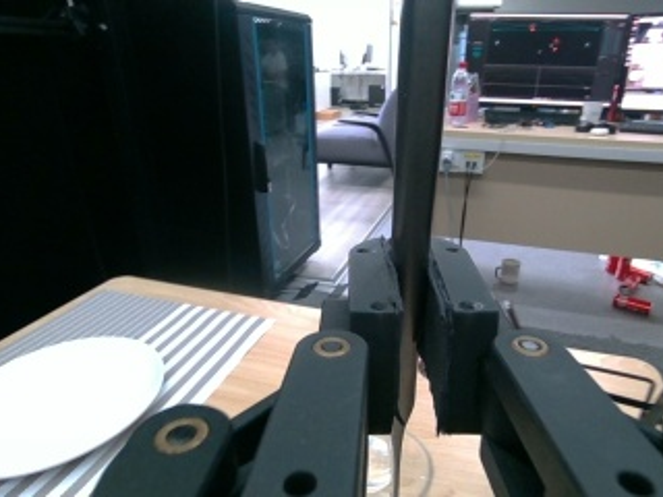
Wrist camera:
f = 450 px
Between the spot at pixel x=525, y=284 and the spot at pixel x=268, y=150, the one that lies farther from the camera is the spot at pixel x=525, y=284.
Between the spot at pixel x=117, y=442 and the spot at pixel x=643, y=255, the one that lies farther from the camera is the spot at pixel x=643, y=255.
As far as I can tell, the spot at pixel x=601, y=342 is five feet from the camera.
